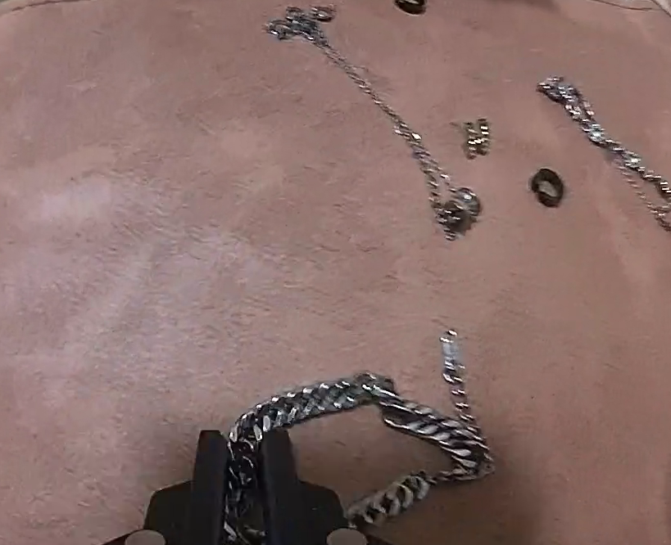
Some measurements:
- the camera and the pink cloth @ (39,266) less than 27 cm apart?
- Yes
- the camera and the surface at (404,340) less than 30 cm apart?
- Yes
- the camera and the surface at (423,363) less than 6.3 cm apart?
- No
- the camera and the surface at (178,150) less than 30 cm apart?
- Yes
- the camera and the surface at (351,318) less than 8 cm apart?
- No
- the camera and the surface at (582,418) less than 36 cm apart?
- Yes
